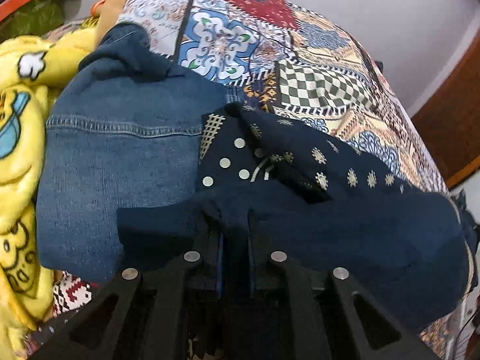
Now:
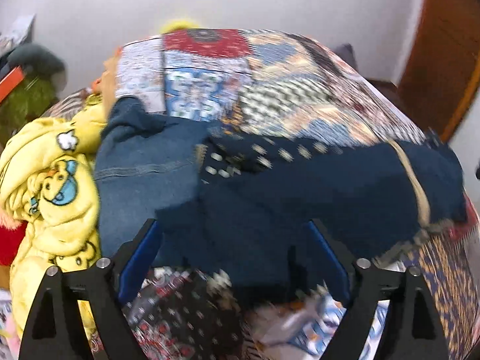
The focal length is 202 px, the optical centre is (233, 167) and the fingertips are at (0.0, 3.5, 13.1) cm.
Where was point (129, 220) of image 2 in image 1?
[80, 203]
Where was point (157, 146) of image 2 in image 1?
[149, 98]
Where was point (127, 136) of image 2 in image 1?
[112, 74]
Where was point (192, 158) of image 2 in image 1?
[193, 128]
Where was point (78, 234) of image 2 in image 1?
[8, 207]
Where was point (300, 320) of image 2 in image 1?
out of view
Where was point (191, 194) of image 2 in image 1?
[181, 186]
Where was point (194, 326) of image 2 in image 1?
out of view
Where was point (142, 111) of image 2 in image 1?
[142, 44]
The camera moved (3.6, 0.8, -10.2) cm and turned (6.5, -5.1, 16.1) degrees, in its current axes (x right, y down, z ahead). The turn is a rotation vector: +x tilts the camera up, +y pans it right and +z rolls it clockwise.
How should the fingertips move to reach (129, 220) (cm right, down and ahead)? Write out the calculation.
Same point in image 1: (80, 203)
Lens distortion: too large to triangulate
Estimated depth ≈ 22.7 cm
Right of the camera ≈ -13.2 cm
Down from the camera ≈ 6.7 cm
Offset = (right, down, depth) - fingertips = (-13.2, 6.7, 22.7) - (0.0, 3.5, 13.1) = (-13.2, 3.2, 9.6) cm
Between the fingers? no
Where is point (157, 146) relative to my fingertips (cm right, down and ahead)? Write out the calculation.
Same point in image 1: (149, 98)
Lens distortion: too large to triangulate
Estimated depth ≈ 32.4 cm
Right of the camera ≈ -12.9 cm
Down from the camera ≈ -3.6 cm
Offset = (right, down, depth) - fingertips = (-12.9, -3.6, 32.4) - (0.0, 3.5, 13.1) = (-12.9, -7.1, 19.3) cm
Between the fingers? no
